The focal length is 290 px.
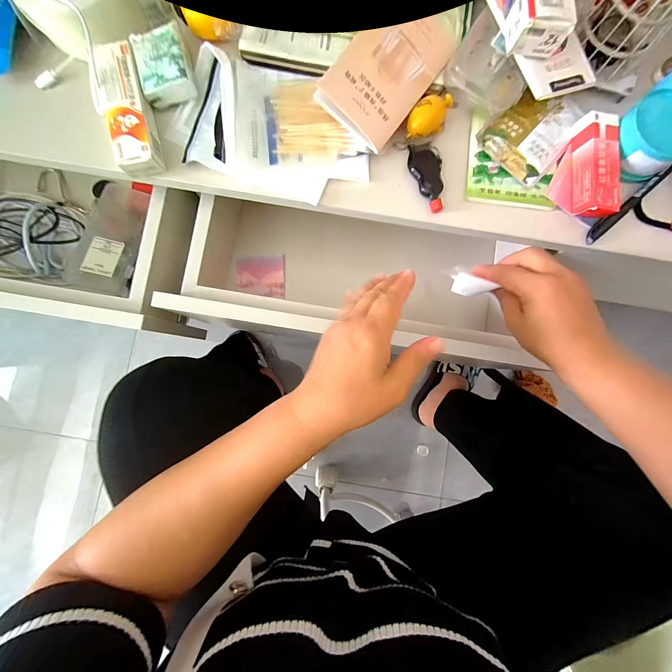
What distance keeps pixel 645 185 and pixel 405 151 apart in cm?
28.4

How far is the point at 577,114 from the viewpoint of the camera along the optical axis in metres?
0.35

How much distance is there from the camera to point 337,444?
27.75 inches

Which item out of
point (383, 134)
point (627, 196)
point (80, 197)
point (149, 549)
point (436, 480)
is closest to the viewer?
point (149, 549)

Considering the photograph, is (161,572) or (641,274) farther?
(641,274)

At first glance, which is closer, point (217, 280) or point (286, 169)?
point (286, 169)

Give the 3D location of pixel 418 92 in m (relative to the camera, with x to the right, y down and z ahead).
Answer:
(0.092, -0.273, 0.329)

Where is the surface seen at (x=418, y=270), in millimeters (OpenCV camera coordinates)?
(154, -123, 553)

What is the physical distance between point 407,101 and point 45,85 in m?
0.42

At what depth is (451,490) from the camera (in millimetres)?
716

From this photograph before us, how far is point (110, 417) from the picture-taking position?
283mm

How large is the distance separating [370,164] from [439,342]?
0.24m

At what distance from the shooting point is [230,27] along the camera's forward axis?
0.33 meters

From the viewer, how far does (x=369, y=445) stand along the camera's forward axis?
707 millimetres

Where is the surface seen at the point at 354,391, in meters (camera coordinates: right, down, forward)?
(0.013, 0.039, 0.206)

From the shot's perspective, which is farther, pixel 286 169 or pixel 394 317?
pixel 286 169

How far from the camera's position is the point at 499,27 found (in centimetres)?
32.3

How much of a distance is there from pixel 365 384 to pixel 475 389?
69.0cm

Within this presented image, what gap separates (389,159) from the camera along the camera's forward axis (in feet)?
1.12

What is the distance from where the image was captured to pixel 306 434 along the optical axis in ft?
0.68

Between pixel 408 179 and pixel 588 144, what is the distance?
198 millimetres

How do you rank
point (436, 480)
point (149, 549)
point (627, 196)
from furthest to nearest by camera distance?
1. point (436, 480)
2. point (627, 196)
3. point (149, 549)

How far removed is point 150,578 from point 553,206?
0.51 m
